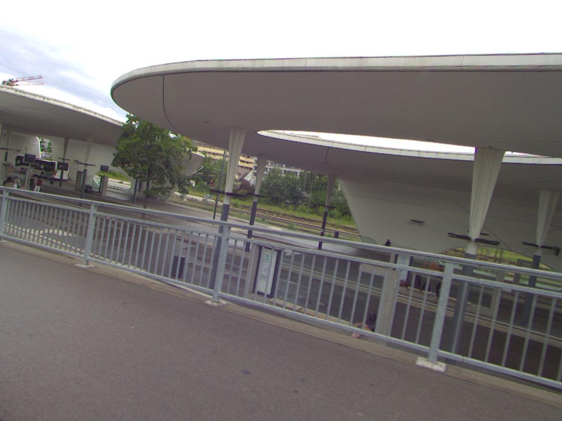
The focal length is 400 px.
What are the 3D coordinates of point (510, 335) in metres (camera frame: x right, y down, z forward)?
(10.36, 5.46, 19.40)

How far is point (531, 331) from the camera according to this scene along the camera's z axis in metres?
20.3

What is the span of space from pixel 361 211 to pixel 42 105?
3294cm

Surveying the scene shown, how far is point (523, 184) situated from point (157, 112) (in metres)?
18.0

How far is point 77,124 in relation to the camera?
95.2 ft

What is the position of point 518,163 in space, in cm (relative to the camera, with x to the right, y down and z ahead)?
(1034, -200, 1877)

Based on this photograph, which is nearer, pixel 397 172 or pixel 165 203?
pixel 397 172

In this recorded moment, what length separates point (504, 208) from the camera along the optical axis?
3968 cm

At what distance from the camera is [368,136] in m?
14.4

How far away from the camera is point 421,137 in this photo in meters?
13.0

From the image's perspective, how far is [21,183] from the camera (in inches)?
1580

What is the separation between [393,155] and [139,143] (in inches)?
739

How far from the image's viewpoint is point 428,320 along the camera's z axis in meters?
19.3

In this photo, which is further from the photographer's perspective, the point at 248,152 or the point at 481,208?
the point at 248,152

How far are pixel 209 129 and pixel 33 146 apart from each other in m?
70.5

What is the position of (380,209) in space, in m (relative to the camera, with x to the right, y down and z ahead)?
(10.67, -0.12, 45.11)

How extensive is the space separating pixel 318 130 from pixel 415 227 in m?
31.9

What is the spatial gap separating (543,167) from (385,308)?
1028 cm

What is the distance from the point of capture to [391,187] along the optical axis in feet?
135

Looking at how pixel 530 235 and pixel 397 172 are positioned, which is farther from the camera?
pixel 530 235

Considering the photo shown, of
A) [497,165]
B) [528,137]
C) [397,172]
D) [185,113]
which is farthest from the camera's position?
[397,172]

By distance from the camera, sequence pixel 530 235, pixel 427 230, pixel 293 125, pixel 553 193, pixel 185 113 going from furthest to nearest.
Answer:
pixel 427 230 > pixel 530 235 > pixel 553 193 > pixel 185 113 > pixel 293 125

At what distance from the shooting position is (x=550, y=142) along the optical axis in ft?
35.6
